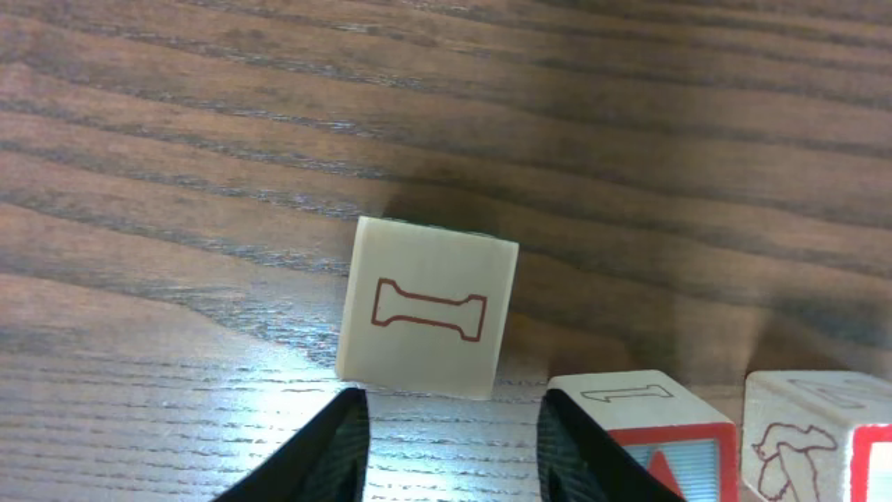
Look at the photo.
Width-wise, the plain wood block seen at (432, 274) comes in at 3cm.
